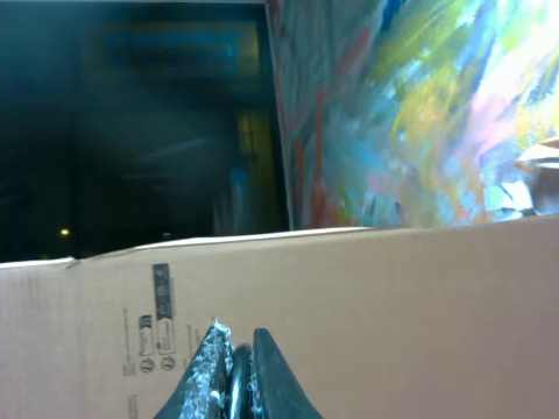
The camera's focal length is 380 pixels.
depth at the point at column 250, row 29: 86in.
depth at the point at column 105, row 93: 82in.
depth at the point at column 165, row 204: 84in.
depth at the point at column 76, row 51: 81in.
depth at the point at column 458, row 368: 19in.
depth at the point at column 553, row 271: 20in.
